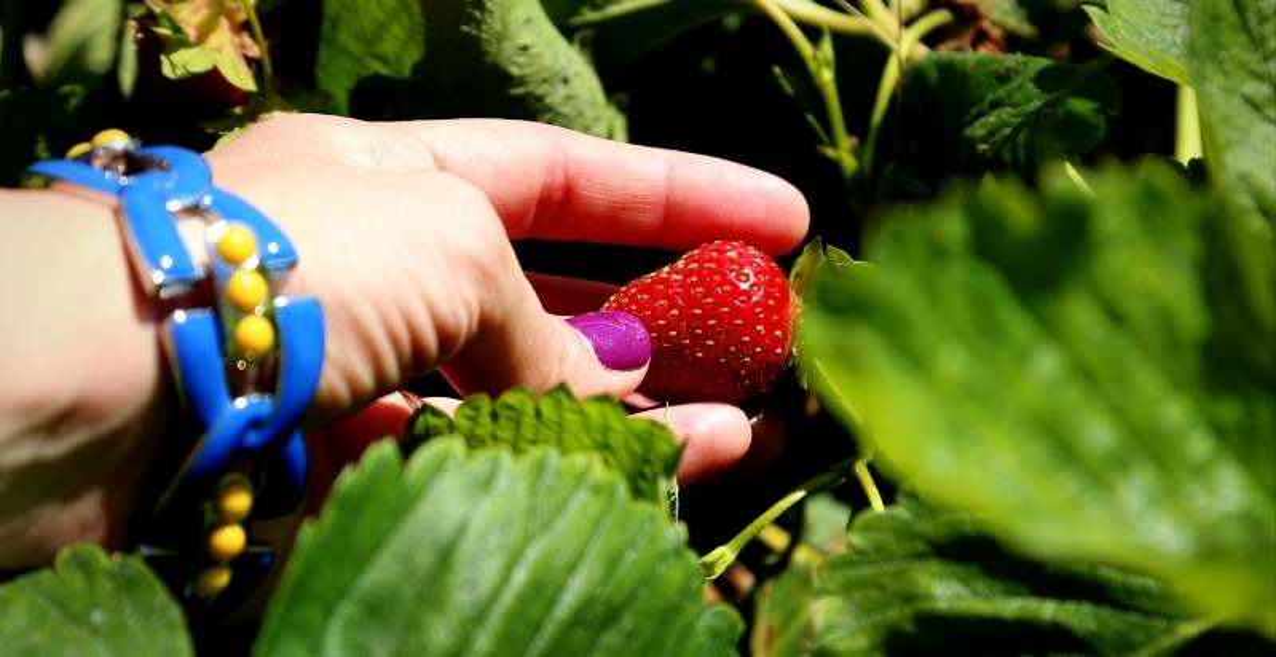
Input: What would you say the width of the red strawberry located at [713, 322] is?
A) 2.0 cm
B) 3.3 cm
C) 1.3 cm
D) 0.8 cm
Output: B) 3.3 cm
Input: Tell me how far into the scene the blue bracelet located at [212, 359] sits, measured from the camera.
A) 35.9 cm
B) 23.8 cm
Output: A) 35.9 cm
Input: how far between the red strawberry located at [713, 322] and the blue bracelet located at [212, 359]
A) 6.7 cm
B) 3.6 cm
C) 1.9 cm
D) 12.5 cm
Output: D) 12.5 cm
